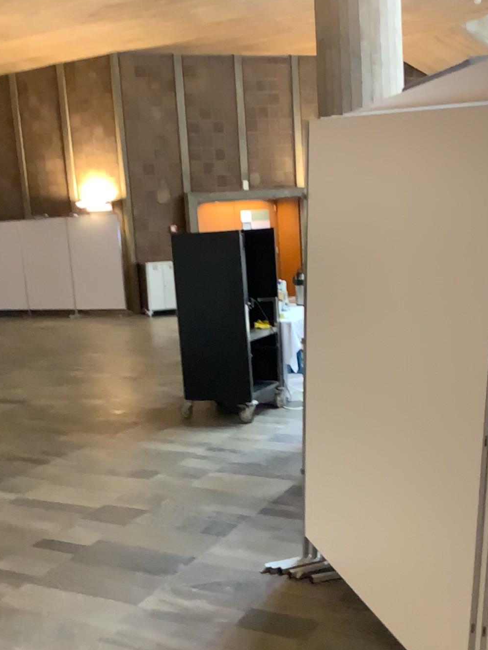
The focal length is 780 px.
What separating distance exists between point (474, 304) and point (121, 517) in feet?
8.65

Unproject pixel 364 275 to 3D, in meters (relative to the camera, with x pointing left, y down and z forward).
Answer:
(-0.42, -0.17, 2.75)

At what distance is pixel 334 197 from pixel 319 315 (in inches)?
18.9

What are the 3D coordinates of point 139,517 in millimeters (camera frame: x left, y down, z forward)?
(564, 1041, 4160)

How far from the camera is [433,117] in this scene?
2270 mm

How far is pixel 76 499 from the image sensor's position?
4492mm

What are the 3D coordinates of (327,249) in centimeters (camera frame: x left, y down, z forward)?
(-32, -29, 299)

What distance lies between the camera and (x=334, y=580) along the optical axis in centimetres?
326

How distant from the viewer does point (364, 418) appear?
284 cm

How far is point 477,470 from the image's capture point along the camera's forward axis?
2.21 m

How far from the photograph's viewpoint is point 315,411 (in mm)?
3211

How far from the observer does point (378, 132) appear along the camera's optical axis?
2.56 m

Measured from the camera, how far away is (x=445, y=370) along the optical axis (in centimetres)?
233

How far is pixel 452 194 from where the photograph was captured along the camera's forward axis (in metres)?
2.23

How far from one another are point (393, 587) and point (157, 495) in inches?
80.9
